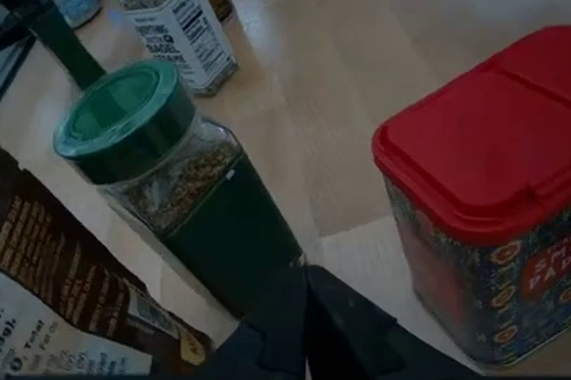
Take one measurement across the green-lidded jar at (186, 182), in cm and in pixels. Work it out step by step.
Real span: about 4.1 cm
Edges: (144, 226), (232, 136)
Span in pixels = sqrt((232 - 144)^2 + (226 - 136)^2) = 126 px
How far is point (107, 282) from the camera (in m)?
0.14
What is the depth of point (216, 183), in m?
0.14
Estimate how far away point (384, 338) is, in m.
0.07
